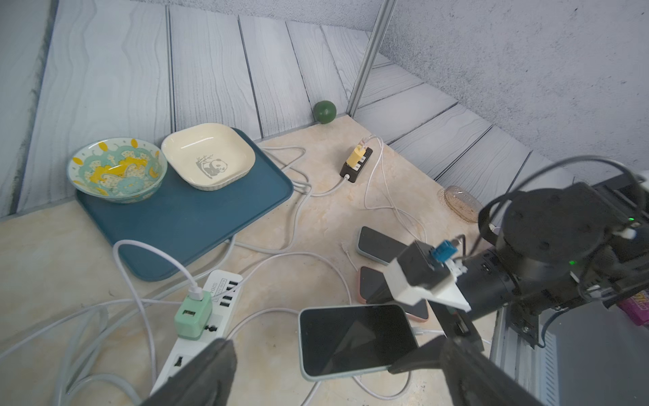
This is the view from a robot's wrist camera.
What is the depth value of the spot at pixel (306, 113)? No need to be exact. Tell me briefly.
Estimated at 71cm.
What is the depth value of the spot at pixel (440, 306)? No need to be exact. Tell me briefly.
Estimated at 23cm.
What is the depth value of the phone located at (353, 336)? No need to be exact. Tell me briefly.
Estimated at 24cm.
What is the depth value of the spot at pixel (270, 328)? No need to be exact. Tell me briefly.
Estimated at 34cm.
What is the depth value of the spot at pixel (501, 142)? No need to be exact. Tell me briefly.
Estimated at 69cm.
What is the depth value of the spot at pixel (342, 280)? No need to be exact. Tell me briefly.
Estimated at 43cm.
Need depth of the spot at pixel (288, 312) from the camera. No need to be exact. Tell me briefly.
Close to 36cm.
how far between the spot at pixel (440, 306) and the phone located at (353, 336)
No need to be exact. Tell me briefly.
Estimated: 10cm.
